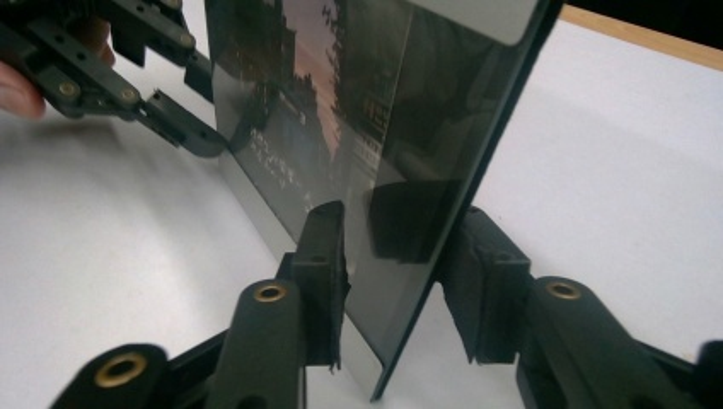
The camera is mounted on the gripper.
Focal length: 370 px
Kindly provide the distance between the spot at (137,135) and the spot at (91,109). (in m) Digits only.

0.073

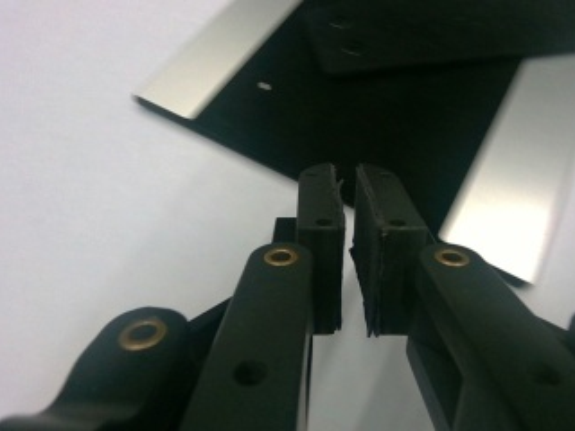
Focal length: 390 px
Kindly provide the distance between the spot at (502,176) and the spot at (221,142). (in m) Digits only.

0.104

